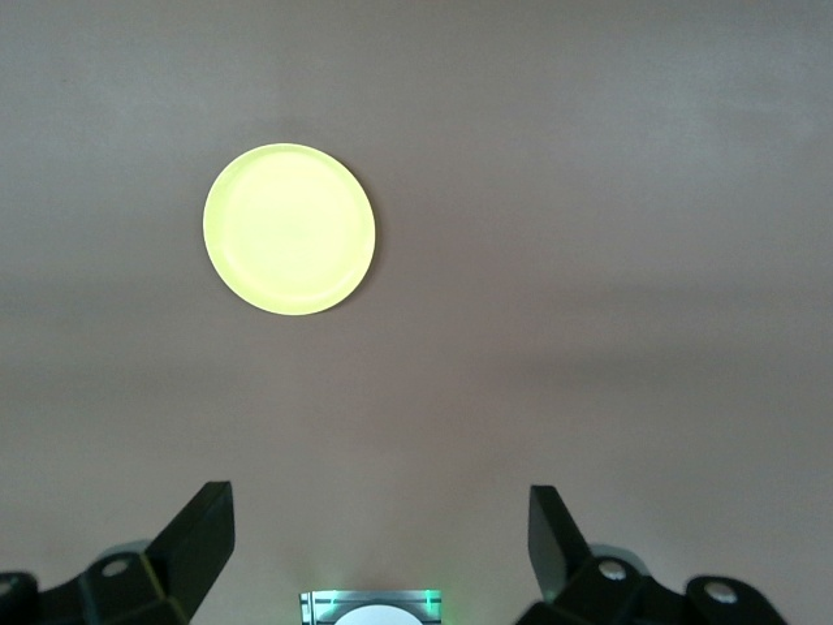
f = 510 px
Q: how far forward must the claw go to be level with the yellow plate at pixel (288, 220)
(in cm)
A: 40.9 centimetres.
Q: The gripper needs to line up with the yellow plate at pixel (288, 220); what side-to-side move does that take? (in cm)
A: 13.0 centimetres left.
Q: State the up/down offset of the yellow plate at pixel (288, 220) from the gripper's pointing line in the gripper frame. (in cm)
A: 11.7 centimetres up.
